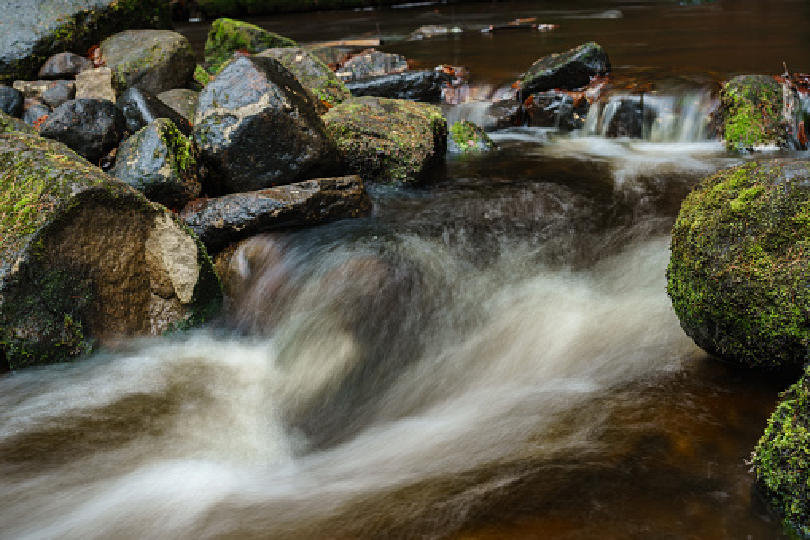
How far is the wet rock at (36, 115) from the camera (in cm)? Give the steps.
Opposite edges: (42, 103), (31, 125)
Actual size: about 25.6 cm
Size in pixels = sqrt((42 - 31)^2 + (125 - 103)^2) = 25 px
Focal length: about 660 px
Distance = focal length * actual size / size in pixels = 660 * 25.6 / 25 = 675.8 cm
